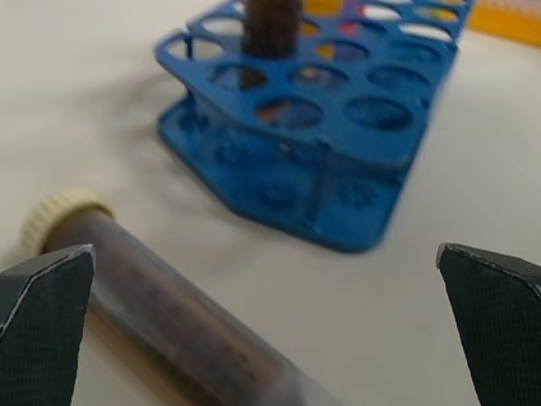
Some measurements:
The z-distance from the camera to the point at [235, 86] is 231mm.
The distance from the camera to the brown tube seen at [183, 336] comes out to 144mm.
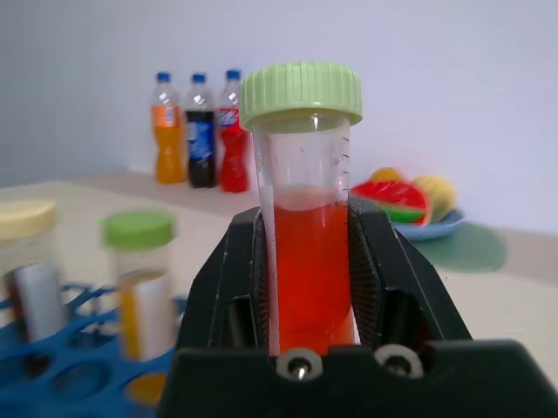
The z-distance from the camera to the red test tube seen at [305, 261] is 86mm.
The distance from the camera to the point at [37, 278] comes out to 181mm.
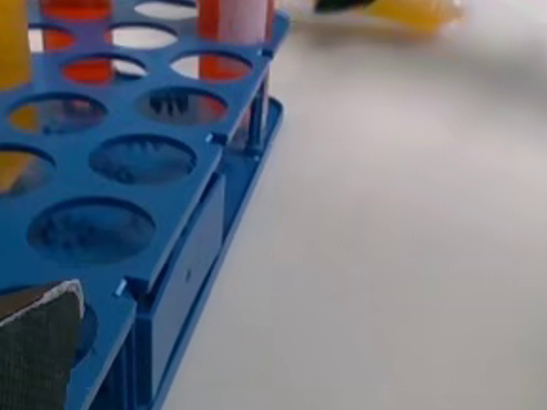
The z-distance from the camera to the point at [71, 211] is 186mm.
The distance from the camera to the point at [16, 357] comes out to 78mm.
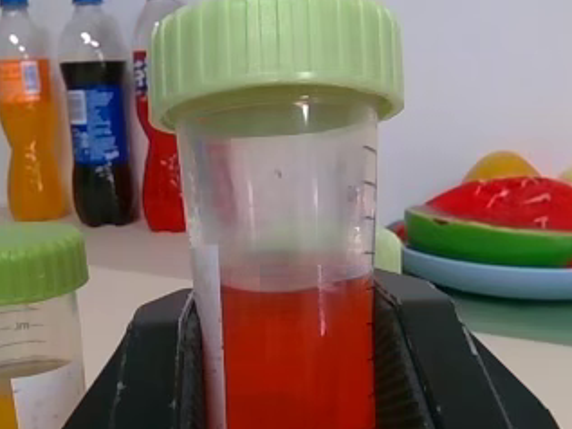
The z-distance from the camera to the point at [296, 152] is 83mm.
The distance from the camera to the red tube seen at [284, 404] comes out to 85mm.
